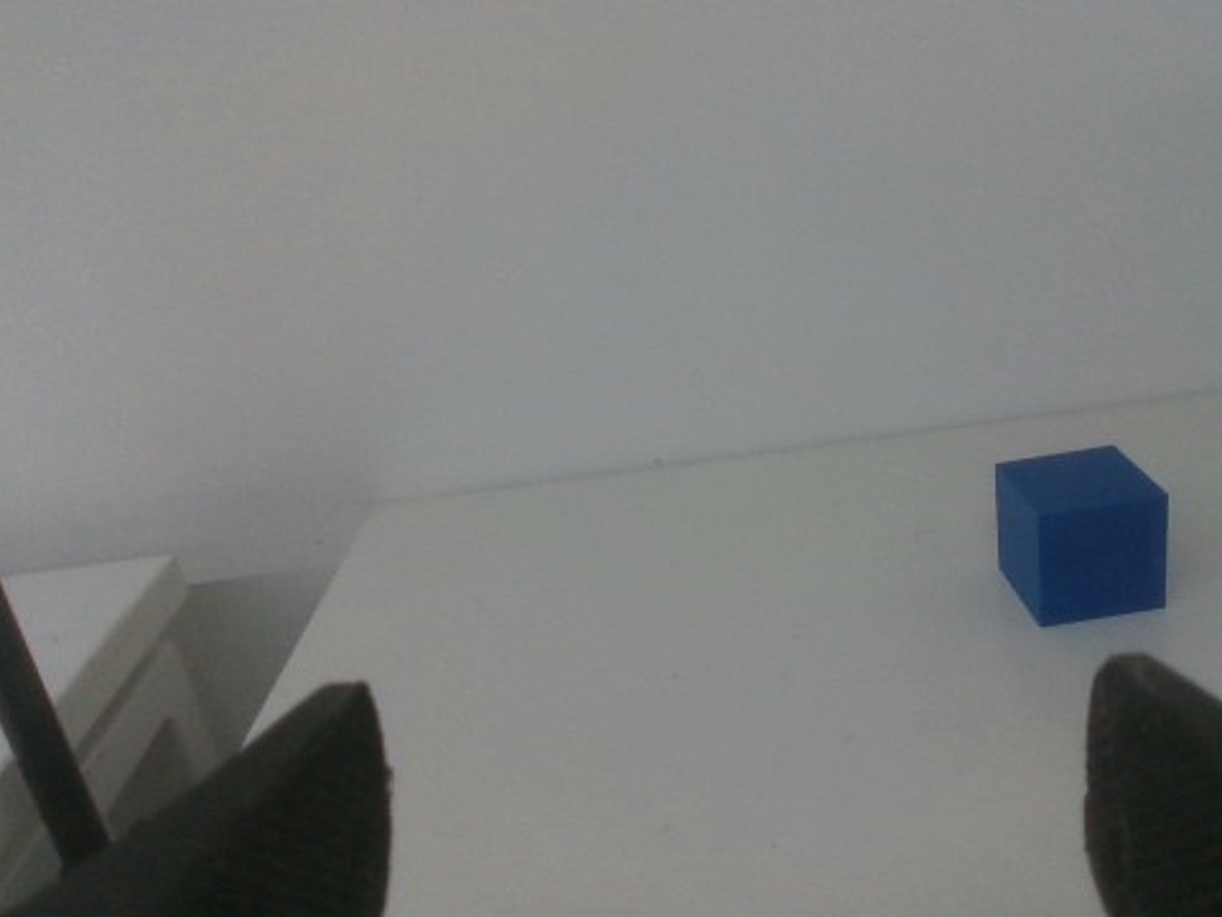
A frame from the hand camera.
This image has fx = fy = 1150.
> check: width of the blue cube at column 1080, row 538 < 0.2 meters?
Yep
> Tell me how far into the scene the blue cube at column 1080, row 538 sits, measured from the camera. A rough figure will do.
0.42 meters
